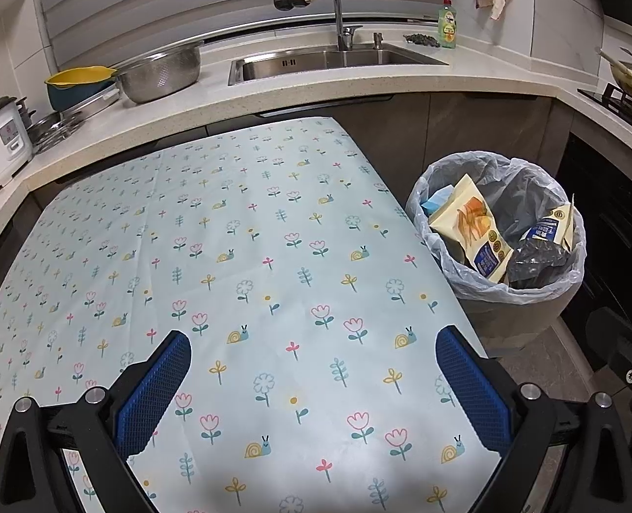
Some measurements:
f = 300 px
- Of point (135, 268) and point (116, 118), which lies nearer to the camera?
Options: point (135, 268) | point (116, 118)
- point (135, 268)
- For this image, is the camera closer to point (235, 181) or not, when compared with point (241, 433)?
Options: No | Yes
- No
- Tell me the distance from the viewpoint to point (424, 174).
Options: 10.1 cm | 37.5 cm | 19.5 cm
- 37.5 cm
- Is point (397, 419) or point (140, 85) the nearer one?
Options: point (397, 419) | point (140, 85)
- point (397, 419)
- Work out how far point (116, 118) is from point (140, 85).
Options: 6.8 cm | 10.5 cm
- 10.5 cm
